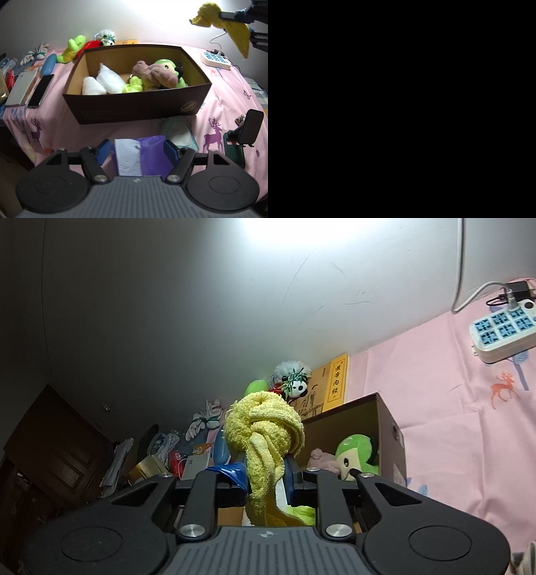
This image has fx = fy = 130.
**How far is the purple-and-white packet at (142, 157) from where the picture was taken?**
~7.2 inches

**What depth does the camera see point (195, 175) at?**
~2.3 inches

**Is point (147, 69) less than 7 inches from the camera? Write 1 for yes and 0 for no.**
0

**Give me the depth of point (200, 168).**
~8.8 inches

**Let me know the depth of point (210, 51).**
~22.8 inches

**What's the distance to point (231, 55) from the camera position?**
~25.0 inches

